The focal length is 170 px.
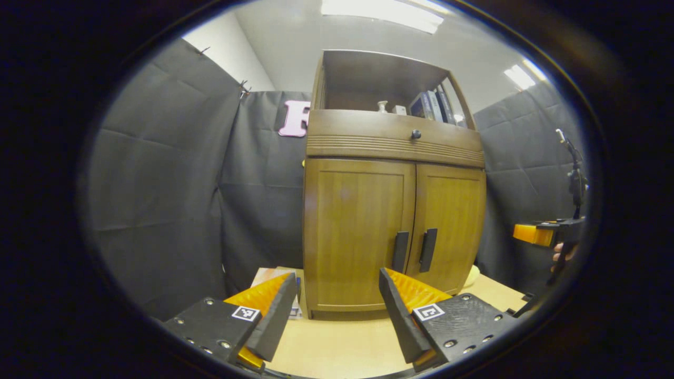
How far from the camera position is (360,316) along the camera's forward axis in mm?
454

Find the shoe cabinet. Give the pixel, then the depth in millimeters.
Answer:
[392,210], 408 millimeters

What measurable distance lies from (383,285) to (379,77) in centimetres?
93.6

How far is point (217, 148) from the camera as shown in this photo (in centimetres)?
75.6

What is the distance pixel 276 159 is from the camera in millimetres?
987

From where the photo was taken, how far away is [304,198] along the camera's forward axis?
401 millimetres

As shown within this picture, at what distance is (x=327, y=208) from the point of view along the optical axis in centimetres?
40.8

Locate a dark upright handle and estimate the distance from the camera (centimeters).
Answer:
(400, 251), 37.6 centimeters

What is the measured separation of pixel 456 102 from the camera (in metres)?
0.490

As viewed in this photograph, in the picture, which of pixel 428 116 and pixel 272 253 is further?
pixel 272 253

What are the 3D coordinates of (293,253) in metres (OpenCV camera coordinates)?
(-0.269, 0.444, 0.974)

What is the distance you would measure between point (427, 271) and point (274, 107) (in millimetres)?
1354

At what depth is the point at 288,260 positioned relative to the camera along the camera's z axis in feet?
3.185

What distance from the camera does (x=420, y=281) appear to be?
0.410 metres

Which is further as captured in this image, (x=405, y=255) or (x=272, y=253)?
(x=272, y=253)

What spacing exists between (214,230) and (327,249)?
0.707 m

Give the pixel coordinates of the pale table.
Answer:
[337, 347]

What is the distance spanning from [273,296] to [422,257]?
434 millimetres

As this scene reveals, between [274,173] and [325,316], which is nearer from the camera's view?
[325,316]

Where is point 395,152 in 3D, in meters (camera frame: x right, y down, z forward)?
(0.151, -0.114, 0.403)
